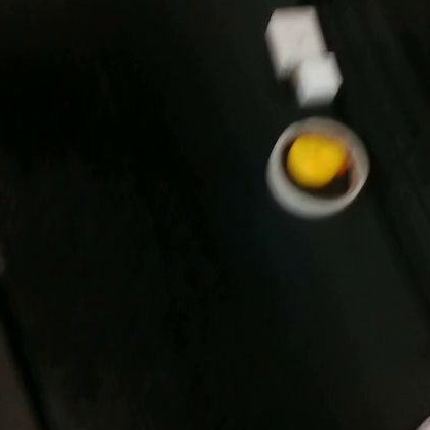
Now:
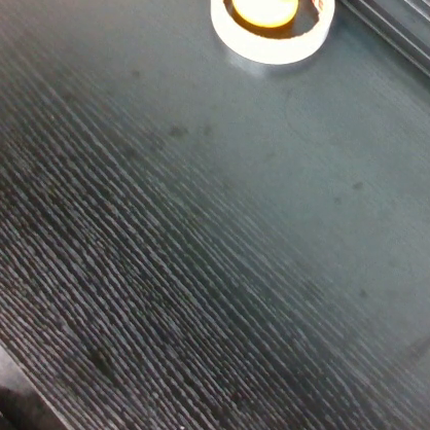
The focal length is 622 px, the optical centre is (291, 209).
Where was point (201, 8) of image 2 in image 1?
[268, 149]
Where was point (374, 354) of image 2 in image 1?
out of view
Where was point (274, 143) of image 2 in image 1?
[273, 277]
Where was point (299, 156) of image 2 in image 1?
[286, 294]
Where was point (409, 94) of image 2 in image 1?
[390, 276]
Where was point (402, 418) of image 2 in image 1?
out of view
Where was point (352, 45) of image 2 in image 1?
[366, 221]
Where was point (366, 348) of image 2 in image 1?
out of view
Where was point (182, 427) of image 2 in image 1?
out of view
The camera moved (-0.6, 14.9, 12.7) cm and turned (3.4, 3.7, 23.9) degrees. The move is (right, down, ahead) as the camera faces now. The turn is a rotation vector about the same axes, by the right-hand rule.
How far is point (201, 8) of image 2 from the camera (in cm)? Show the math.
In image 1: (268, 149)
Lens distortion: small
Corrected for the turn = (268, 149) rotated by (-3.4, -3.7, -23.9) degrees = (214, 208)
Disparity in y = 208 − 8 = 200 px
Pixels from centre = 208 − 209 = -1 px
Depth = (focal length × move down − pixels from centre × move ahead) ÷ disparity = (622 × 14.9 − (-1) × 12.7) ÷ 200 = (9267.8 − (-12.7)) ÷ 200 = 9280.5 ÷ 200 = 46.4 cm
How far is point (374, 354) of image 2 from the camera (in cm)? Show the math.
In image 1: out of view, so can't triangulate
Estimated depth ≈ 38.3 cm
